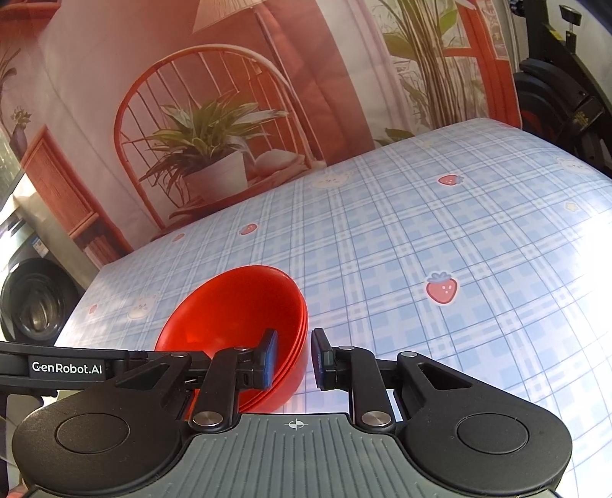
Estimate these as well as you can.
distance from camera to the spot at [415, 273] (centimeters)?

Around 21.8 centimeters

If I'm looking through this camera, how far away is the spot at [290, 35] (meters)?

Around 0.396 meters

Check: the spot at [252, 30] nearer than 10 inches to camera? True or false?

False

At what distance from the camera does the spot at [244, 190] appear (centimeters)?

Around 60.0 centimeters

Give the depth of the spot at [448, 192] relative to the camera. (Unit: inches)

Around 10.7 inches

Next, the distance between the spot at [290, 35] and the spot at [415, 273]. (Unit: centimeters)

Around 47.5 centimeters

